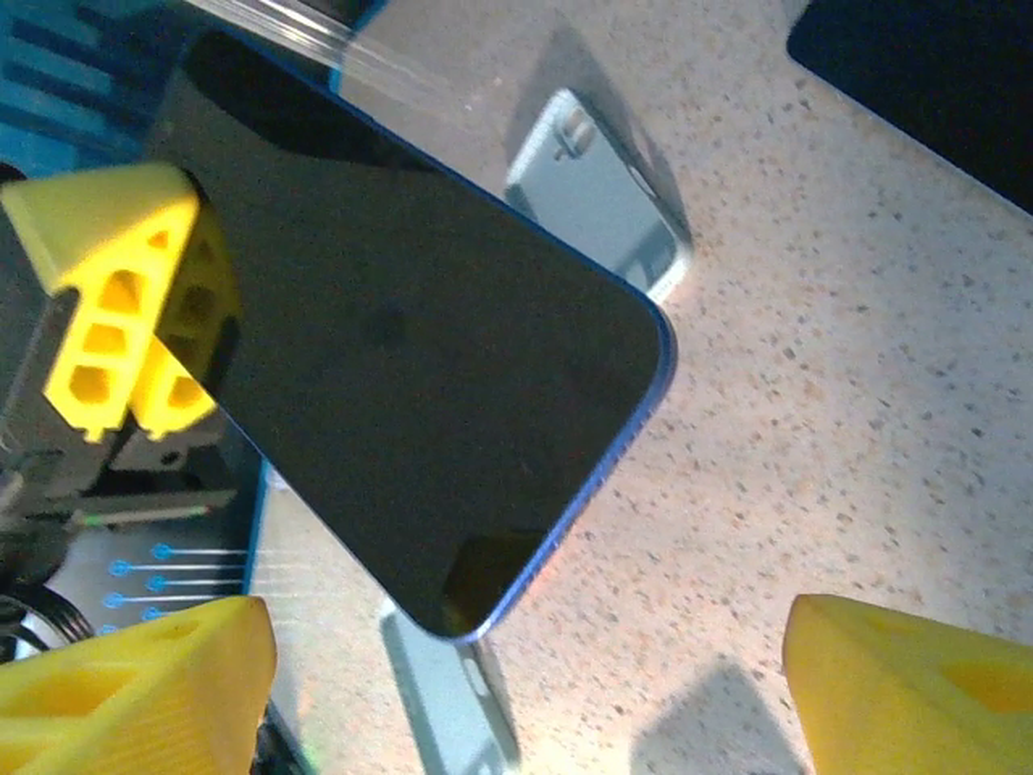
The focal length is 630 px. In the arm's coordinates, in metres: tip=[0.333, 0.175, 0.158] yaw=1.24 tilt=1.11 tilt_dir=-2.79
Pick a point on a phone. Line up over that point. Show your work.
Phone: at (439, 372)
Going straight down, the gripper lands at: (936, 608)
Error right in the picture ~ -0.016 m
Error up in the picture ~ 0.043 m
Picture right, in the arm's axes = (cos(yaw), sin(yaw)) = (cos(1.24), sin(1.24)) = (0.325, 0.946)
Picture up, in the arm's axes = (-sin(yaw), cos(yaw)) = (-0.946, 0.325)
Move = error right * picture right + error up * picture up = -0.016 * (0.325, 0.946) + 0.043 * (-0.946, 0.325) = (-0.046, -0.001) m
Goal = tip + move = (0.333, 0.175) + (-0.046, -0.001) = (0.287, 0.174) m
Length of the move = sqrt((-0.046)**2 + (-0.001)**2) = 0.046 m
Lined up to begin with (within 0.02 m)? 0.046 >= 0.02, so no
